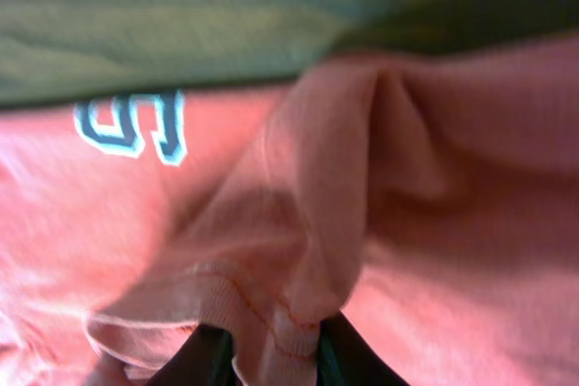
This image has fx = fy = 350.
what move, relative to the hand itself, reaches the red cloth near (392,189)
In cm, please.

Right: 3.6 centimetres, up: 2.9 centimetres, forward: 2.2 centimetres.

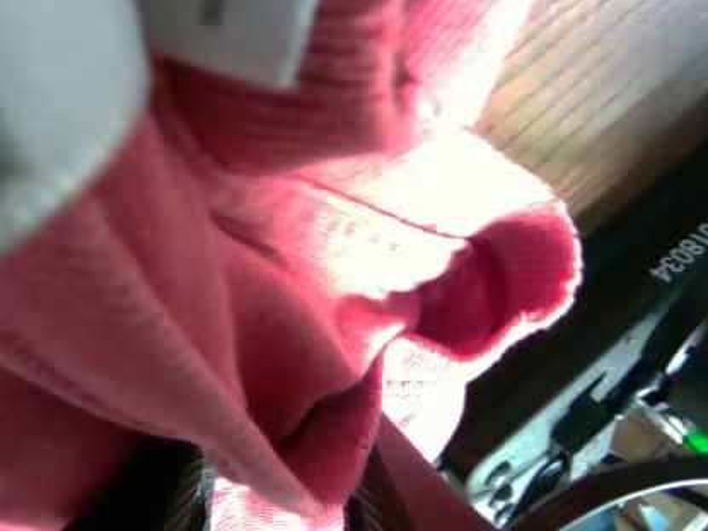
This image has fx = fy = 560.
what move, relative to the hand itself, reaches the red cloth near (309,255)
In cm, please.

Right: 0.6 centimetres, up: 3.1 centimetres, forward: 0.3 centimetres.

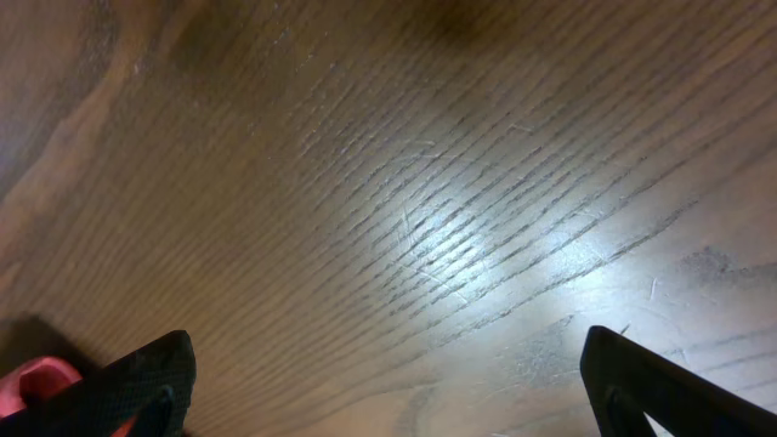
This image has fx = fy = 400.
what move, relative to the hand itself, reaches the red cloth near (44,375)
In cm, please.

Left: 19.1 centimetres, down: 10.0 centimetres, forward: 8.9 centimetres.

